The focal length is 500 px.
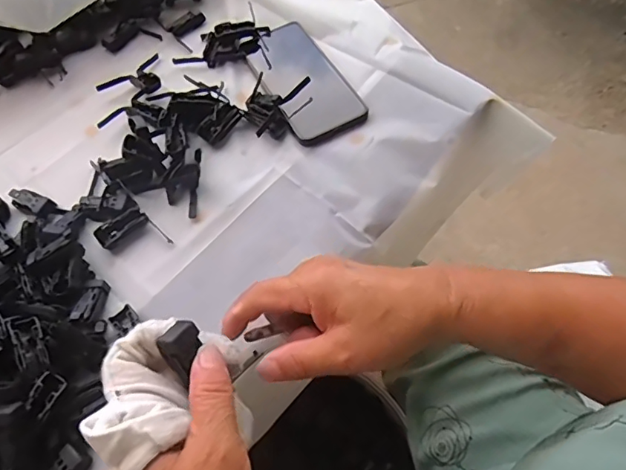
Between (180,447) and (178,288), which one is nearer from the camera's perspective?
(180,447)

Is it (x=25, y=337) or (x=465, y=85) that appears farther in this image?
(x=465, y=85)

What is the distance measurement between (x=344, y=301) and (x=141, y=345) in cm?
11.4

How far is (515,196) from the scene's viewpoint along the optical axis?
100.5 cm

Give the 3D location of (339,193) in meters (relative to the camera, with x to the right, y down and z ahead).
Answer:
(0.024, -0.038, 0.453)

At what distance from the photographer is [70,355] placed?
376 mm

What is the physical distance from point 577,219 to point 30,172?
94.7cm

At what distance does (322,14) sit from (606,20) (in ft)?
3.663

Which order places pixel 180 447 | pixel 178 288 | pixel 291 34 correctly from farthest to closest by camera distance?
pixel 291 34 → pixel 178 288 → pixel 180 447

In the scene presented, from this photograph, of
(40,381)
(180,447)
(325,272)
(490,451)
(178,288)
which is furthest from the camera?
(490,451)

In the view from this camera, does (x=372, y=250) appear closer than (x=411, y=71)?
Yes

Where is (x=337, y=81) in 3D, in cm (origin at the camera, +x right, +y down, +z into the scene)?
(2.5, -16.1, 51.8)

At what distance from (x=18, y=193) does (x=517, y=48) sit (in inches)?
49.03

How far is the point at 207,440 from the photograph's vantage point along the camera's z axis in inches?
9.15

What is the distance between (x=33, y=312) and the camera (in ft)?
1.259

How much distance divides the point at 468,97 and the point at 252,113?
21.1 centimetres

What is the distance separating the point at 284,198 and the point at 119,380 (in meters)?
0.240

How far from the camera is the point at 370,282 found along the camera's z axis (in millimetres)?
287

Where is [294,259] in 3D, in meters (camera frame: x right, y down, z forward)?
(-0.016, 0.021, 0.422)

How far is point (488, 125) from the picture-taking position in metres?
0.497

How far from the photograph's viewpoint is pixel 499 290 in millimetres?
295

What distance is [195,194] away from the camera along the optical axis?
46.4 centimetres

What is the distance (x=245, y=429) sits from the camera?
29.2 cm
